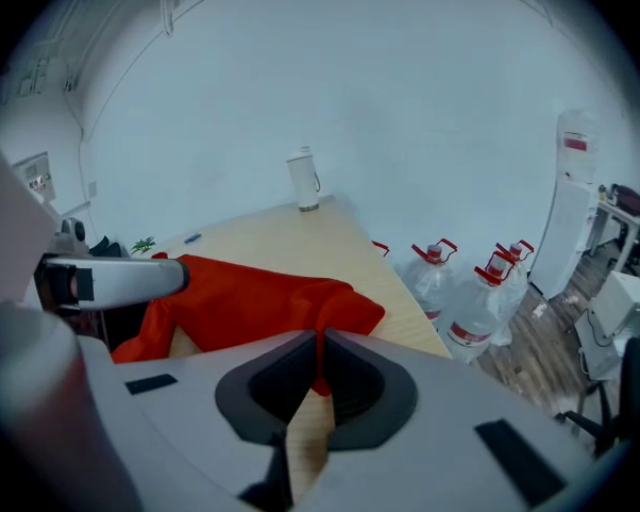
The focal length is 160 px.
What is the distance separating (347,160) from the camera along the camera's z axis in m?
0.613

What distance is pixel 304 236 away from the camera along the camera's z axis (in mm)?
343

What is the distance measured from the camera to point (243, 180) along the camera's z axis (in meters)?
0.693

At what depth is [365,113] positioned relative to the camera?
1.647 ft

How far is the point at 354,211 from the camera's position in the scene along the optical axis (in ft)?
2.376

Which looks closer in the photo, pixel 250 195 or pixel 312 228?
pixel 312 228

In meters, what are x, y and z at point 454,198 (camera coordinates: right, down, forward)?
(0.636, -0.268, 0.604)

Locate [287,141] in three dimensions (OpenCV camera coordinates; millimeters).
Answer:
(-139, -489, 590)

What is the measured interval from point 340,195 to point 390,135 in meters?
0.334

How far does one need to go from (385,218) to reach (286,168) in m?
0.506

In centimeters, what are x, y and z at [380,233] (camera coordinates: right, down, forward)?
(29.1, -10.7, 74.8)

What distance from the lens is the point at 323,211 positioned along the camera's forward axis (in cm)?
48.3

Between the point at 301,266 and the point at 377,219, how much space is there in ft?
1.955

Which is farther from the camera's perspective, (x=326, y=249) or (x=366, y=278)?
(x=326, y=249)

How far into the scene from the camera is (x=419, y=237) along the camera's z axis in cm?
72.7

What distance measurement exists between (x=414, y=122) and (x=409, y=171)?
0.211 m

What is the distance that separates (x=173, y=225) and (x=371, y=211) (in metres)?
1.248

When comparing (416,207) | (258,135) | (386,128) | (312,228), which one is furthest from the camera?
(416,207)

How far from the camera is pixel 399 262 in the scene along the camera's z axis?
800mm

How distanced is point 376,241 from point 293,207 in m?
0.430

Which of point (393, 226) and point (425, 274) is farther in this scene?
point (393, 226)

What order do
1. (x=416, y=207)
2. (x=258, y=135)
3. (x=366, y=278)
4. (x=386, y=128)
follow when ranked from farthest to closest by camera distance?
(x=416, y=207) > (x=258, y=135) > (x=386, y=128) > (x=366, y=278)

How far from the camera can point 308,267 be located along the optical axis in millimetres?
242
